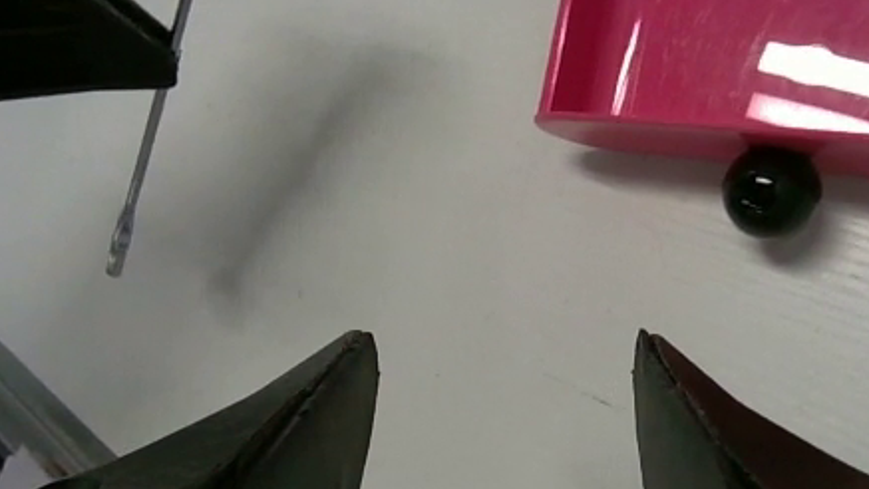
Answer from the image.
Prompt: Are my finger tips less than 250 millimetres off from the small black knob? Return a boolean.
Response: true

